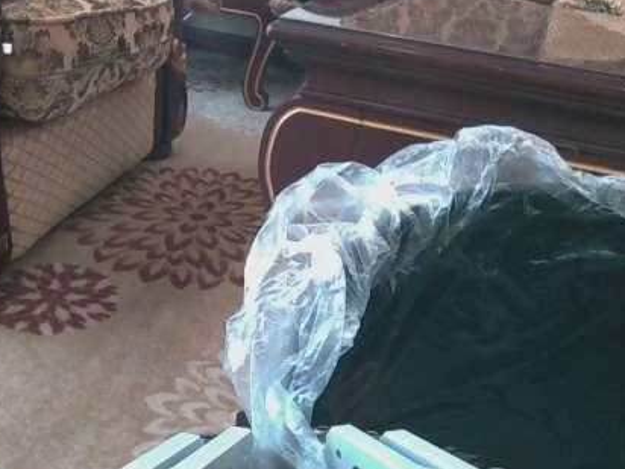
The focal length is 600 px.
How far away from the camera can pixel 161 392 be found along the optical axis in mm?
858

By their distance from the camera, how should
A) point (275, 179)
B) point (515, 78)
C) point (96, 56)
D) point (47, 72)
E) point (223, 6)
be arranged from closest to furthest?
point (515, 78) < point (275, 179) < point (47, 72) < point (96, 56) < point (223, 6)

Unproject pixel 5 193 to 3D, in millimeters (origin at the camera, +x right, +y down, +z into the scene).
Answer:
(-498, -68, 929)

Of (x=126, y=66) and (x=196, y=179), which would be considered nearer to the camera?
(x=126, y=66)

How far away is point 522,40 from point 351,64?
0.261 m

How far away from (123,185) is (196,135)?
45.5 centimetres

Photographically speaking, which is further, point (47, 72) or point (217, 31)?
point (217, 31)

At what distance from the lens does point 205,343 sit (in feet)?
3.214

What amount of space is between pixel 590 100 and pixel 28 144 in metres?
0.833

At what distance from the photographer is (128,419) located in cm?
79.9

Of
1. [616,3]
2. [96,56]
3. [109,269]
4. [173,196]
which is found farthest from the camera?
[616,3]

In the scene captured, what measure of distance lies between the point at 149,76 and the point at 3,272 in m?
0.608

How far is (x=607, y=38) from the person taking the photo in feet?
3.299

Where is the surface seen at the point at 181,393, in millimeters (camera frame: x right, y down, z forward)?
(-196, 238, 863)

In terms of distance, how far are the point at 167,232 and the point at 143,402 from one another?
20.84 inches

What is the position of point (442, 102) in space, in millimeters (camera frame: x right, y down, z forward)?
(150, -154, 738)

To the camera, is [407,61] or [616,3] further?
[616,3]

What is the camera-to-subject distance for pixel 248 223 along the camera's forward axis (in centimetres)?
139.4

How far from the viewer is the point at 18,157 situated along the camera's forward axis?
96.3 centimetres

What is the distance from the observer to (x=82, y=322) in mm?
969

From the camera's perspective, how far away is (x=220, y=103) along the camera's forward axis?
7.228 ft

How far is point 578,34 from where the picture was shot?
3.340 ft

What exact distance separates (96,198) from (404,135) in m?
0.874
